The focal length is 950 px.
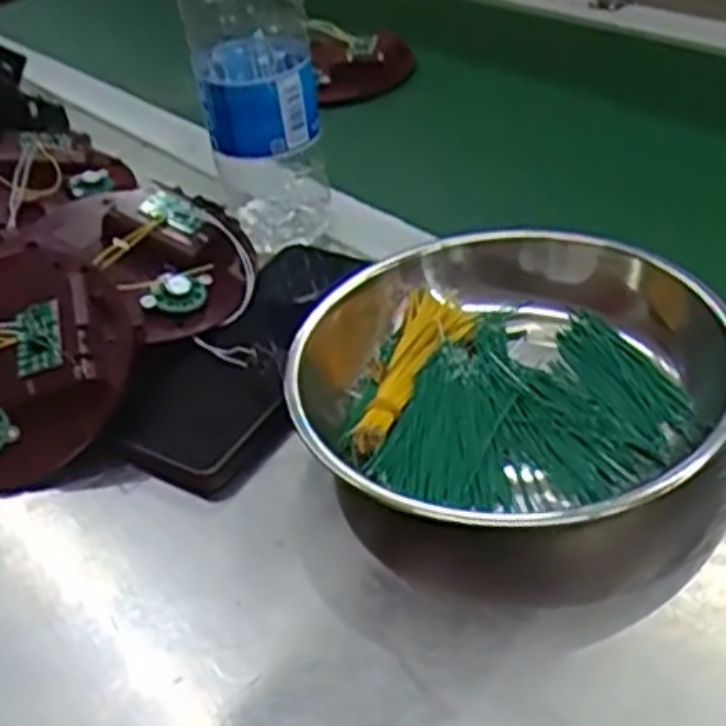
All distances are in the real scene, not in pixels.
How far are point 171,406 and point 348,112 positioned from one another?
0.355m

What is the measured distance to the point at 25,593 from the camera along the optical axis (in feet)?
1.257

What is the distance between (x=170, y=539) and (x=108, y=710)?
0.074 m

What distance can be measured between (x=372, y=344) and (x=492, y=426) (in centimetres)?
8.0

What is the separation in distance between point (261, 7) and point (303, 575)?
0.290 m

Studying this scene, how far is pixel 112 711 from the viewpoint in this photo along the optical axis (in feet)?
1.117

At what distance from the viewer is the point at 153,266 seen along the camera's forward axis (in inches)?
19.46

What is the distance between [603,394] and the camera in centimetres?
42.1

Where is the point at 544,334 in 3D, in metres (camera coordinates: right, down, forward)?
(0.089, -0.014, 0.469)

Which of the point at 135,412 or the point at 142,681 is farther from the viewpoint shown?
the point at 135,412

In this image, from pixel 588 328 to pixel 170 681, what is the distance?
0.252m

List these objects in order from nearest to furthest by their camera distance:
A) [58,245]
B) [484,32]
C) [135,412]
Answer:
[135,412] < [58,245] < [484,32]

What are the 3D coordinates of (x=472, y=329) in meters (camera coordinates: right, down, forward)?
(0.052, -0.016, 0.456)

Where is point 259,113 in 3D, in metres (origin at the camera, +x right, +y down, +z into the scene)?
(-0.055, -0.132, 0.504)

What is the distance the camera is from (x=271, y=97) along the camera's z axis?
49.5 cm

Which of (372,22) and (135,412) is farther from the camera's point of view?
(372,22)

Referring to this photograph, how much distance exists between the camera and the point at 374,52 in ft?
2.352

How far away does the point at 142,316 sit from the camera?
473mm

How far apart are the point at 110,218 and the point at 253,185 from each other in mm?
86

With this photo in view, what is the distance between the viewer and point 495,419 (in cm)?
40.9

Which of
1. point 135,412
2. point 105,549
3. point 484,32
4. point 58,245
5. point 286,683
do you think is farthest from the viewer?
point 484,32

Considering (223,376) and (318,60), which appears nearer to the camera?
(223,376)

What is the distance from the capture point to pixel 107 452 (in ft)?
1.423
